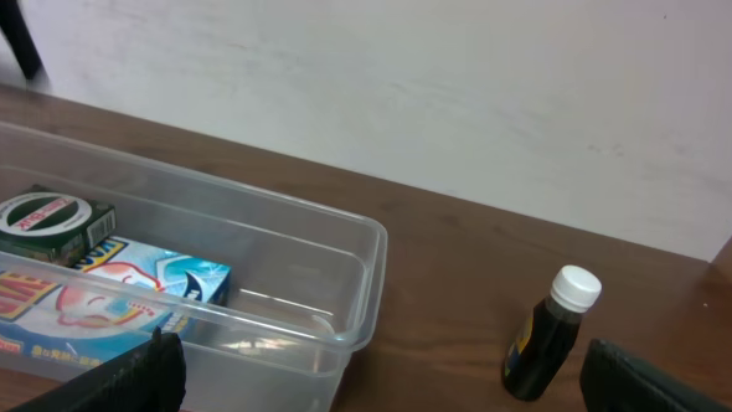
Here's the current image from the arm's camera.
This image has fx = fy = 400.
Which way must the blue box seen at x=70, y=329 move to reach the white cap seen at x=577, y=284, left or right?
right
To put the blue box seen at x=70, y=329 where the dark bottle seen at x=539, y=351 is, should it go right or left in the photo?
right
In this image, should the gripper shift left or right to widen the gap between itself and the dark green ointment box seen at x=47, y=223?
right
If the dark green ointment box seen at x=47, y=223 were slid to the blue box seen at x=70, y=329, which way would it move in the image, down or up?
down
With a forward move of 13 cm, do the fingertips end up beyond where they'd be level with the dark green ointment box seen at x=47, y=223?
no
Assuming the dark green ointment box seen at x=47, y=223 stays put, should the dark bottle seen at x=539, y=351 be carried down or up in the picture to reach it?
up
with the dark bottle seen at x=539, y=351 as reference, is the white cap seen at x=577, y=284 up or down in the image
up
